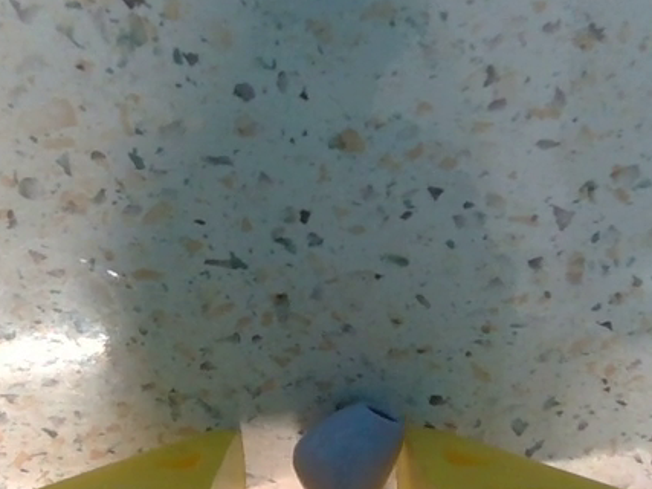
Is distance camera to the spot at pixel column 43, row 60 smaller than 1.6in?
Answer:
No.
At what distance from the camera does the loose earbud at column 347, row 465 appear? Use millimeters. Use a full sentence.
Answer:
The loose earbud at column 347, row 465 has a depth from the camera of 86mm.
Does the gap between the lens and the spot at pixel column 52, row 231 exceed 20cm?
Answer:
No.
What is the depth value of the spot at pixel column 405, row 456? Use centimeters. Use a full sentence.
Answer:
The spot at pixel column 405, row 456 sits 8.6cm from the camera.
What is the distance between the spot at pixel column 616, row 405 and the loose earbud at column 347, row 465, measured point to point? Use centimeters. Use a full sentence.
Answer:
Going straight from the spot at pixel column 616, row 405 to the loose earbud at column 347, row 465 covers 4.2cm.
